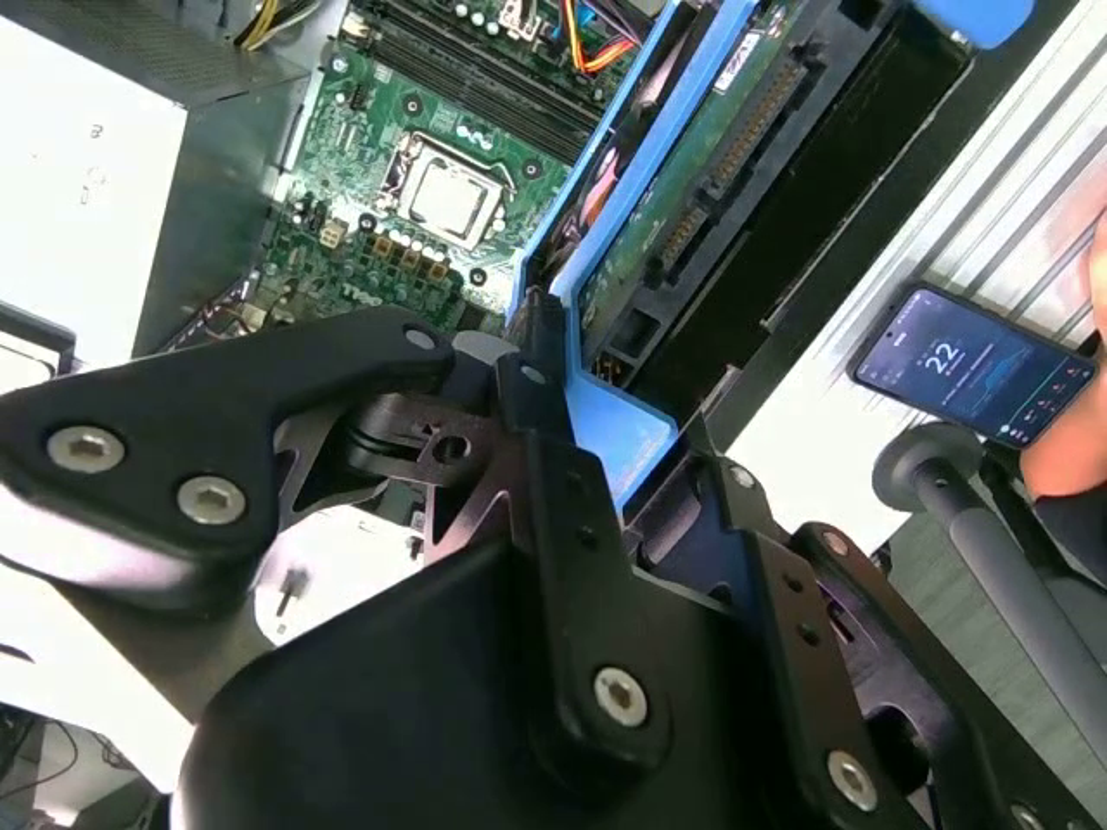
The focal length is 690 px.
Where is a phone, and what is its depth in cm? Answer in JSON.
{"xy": [943, 355], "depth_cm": 46.1}
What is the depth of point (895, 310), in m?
0.446
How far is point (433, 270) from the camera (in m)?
0.424
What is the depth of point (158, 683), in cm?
6.2
